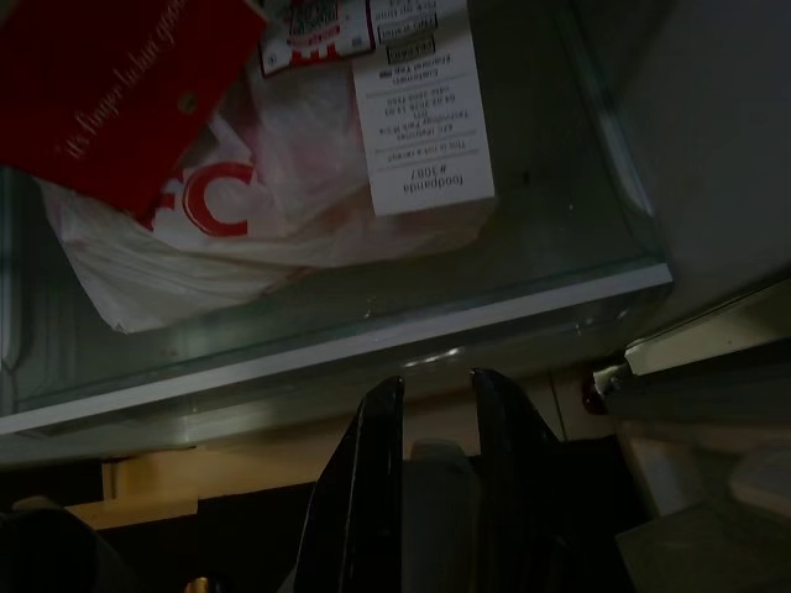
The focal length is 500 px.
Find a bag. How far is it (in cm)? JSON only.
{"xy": [265, 204], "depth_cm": 16.7}
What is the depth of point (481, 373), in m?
0.101
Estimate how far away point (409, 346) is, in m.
0.221
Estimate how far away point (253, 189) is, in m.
0.166
